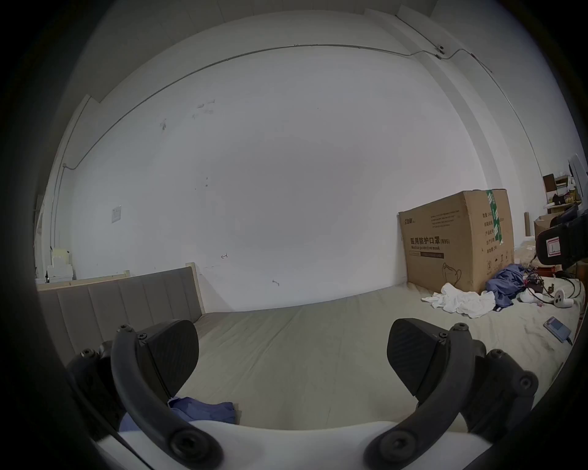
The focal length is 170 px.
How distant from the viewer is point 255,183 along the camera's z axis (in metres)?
1.164

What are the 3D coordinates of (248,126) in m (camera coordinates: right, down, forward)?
(-0.373, -0.885, 1.190)

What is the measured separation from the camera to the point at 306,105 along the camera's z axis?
3.839 feet

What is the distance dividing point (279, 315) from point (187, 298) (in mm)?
621

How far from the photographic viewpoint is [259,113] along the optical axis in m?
1.191

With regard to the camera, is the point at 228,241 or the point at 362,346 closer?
the point at 362,346

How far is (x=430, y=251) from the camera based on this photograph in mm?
787

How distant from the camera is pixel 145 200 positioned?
121.5 cm

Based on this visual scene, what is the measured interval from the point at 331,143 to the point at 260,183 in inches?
23.51

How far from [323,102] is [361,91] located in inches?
16.85

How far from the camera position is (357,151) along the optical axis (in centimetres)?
113.0

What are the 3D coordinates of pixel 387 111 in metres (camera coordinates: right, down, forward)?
(0.816, -1.094, 1.121)

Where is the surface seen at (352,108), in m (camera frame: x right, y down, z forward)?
(0.486, -1.065, 1.144)

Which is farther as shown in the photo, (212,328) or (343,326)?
(212,328)

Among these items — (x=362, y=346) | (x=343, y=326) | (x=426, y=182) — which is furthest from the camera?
(x=426, y=182)

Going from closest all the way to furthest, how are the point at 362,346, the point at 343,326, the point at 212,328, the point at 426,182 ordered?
the point at 362,346, the point at 343,326, the point at 212,328, the point at 426,182

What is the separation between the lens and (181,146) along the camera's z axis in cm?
122.0

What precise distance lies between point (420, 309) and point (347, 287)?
1.751ft

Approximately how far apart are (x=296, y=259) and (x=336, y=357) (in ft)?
2.341

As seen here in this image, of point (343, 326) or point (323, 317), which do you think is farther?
point (323, 317)

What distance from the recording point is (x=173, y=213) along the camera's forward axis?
46.87 inches

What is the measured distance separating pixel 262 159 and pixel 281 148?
16.3cm

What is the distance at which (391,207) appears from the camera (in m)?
1.103
